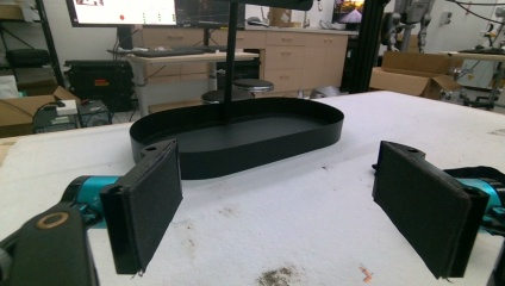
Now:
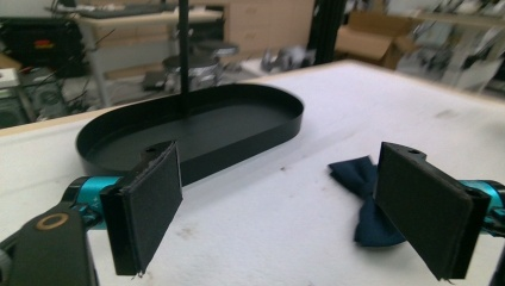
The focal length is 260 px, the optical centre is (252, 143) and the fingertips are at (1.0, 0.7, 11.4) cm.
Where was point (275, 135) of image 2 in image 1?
[314, 138]
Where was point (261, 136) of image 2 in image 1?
[299, 137]
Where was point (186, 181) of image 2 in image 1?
[227, 170]
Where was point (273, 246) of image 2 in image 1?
[318, 229]
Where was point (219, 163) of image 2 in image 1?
[259, 159]
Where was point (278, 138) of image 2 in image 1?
[317, 142]
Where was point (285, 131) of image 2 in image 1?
[323, 136]
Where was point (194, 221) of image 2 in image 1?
[235, 203]
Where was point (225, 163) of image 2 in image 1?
[266, 160]
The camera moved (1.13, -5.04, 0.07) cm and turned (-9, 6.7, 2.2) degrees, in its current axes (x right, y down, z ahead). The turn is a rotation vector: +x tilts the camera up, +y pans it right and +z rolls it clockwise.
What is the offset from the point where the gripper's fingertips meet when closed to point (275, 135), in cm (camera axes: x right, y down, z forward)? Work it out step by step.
Same point in image 1: (314, 138)
Lens distortion: small
Without the rotation = (314, 138) rotated by (9, -6.7, -2.2) degrees = (282, 95)
Disparity in y = 95 − 135 = -40 px
Pixels from centre = 95 − 143 = -48 px
Depth = (focal length × move down − pixels from centre × move ahead) ÷ disparity = (260 × (-5.04) − (-48) × 0.07) ÷ (-40) = (-1310.4 − (-3.36)) ÷ (-40) = -1307.04 ÷ (-40) = 32.7 cm
Right of the camera = (x − centre x) × depth ÷ focal length = (275 − 252) × 32.7 ÷ 260 = 2.9 cm
Down from the camera = (y − centre y) × depth ÷ focal length = (135 − 143) × 32.7 ÷ 260 = -1.0 cm
Offset = (right, down, depth) − fingertips = (2.9, -1.0, 32.7) − (1.0, 0.7, 11.4) = (1.9, -1.7, 21.3) cm
Between the fingers? no
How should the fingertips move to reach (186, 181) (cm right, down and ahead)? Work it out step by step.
Same point in image 1: (227, 170)
Lens distortion: small
Without the rotation = (227, 170) rotated by (9, -6.7, -2.2) degrees = (196, 131)
Disparity in y = 131 − 181 = -50 px
Pixels from centre = 131 − 143 = -12 px
Depth = (focal length × move down − pixels from centre × move ahead) ÷ disparity = (260 × (-5.04) − (-12) × 0.07) ÷ (-50) = (-1310.4 − (-0.84)) ÷ (-50) = -1309.56 ÷ (-50) = 26.2 cm
Right of the camera = (x − centre x) × depth ÷ focal length = (186 − 252) × 26.2 ÷ 260 = -6.7 cm
Down from the camera = (y − centre y) × depth ÷ focal length = (181 − 143) × 26.2 ÷ 260 = 3.8 cm
Offset = (right, down, depth) − fingertips = (-6.7, 3.8, 26.2) − (1.0, 0.7, 11.4) = (-7.7, 3.1, 14.8) cm
Between the fingers? no
